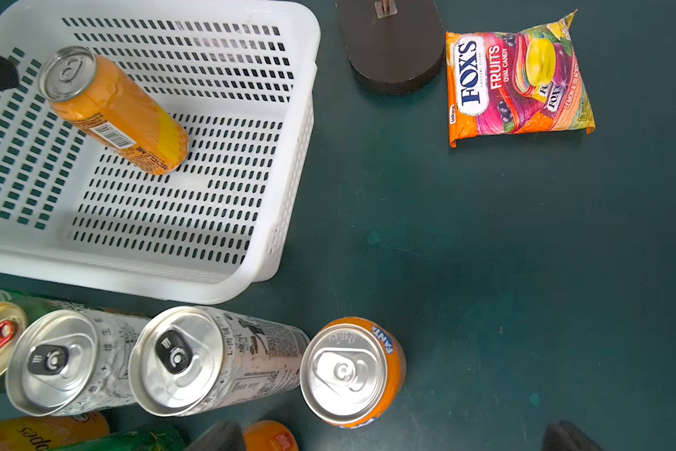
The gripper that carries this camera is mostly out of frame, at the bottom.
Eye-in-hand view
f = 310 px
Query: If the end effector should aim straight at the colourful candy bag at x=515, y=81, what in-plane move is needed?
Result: 139 mm right / 101 mm up
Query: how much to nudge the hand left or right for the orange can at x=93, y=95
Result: 261 mm left
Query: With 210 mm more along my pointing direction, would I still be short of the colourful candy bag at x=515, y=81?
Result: Yes
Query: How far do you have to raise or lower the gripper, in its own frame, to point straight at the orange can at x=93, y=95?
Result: 88 mm up
